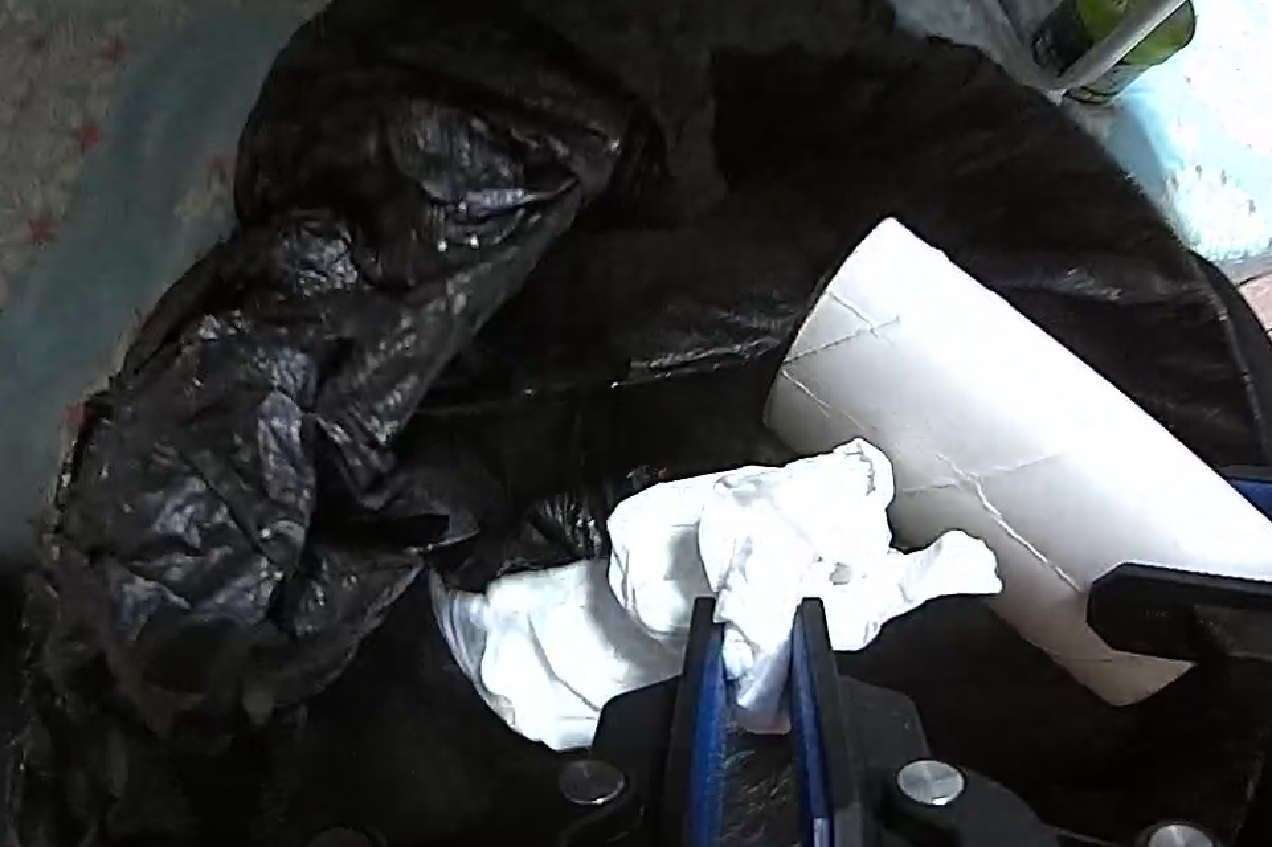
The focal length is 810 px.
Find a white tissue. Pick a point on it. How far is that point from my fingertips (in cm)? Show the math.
Where the fingertips would meet: pixel (752, 633), depth ≈ 13.1 cm
White tissue: pixel (547, 668), depth ≈ 11.8 cm
Ahead = object depth − fingertip depth = 11.8 − 13.1 = -1.3 cm
Right of the fingertips ≈ -3.1 cm
Down from the fingertips ≈ 0.3 cm
Straight-line distance = √(ahead² + right² + down²) = √((-1.3)² + (-3.1)² + 0.3²) = 3.4 cm
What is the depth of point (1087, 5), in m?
0.342
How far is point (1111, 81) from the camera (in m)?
0.370
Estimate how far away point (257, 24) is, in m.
0.208
